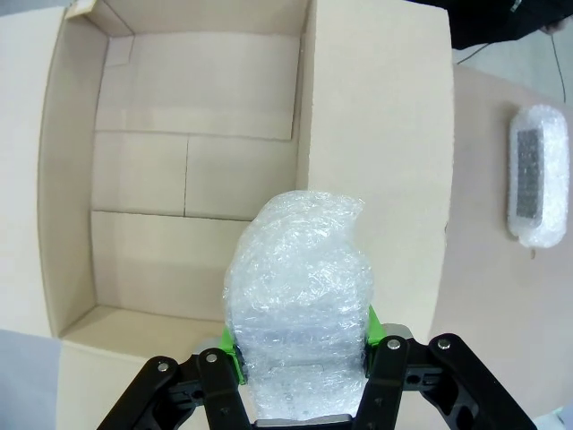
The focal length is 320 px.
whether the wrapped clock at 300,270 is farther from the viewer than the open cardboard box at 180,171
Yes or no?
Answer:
No.
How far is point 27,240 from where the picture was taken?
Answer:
248 millimeters.
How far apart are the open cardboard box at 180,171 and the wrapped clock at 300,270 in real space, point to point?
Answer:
279 millimeters.
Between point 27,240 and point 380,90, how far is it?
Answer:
355 millimeters.
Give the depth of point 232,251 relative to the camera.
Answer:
359 millimeters.
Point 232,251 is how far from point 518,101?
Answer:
434 millimeters.
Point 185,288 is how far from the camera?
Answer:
365 millimeters.
